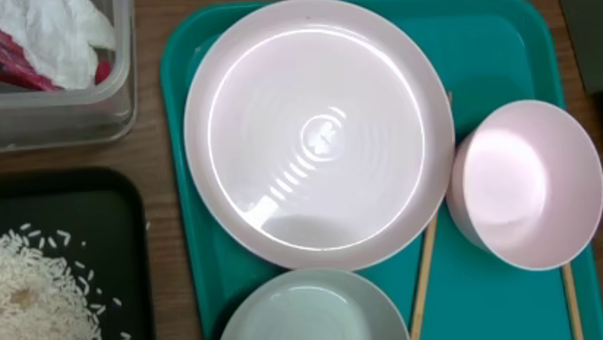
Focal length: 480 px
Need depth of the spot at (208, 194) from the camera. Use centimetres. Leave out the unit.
31
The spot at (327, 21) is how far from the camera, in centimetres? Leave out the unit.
34
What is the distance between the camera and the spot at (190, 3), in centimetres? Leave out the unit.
34
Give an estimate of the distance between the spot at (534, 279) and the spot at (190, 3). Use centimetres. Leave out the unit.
33
